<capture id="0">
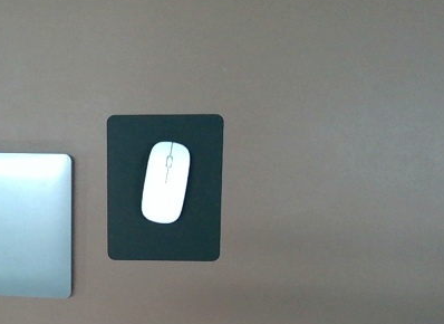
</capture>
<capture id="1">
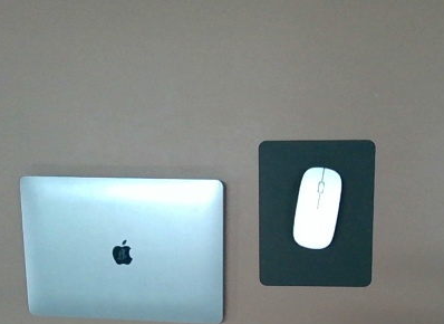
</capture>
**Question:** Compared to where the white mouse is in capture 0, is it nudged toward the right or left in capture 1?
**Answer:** right

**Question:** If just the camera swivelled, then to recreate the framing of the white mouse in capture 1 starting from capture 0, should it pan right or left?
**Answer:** left

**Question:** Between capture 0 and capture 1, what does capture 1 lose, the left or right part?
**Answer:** right

